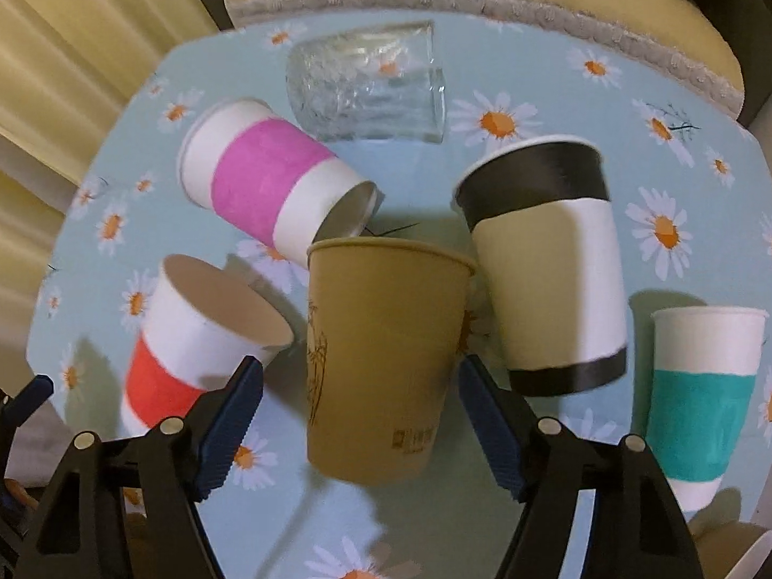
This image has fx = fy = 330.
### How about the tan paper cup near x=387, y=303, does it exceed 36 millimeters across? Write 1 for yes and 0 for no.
1

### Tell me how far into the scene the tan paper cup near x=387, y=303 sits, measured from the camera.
101 millimeters

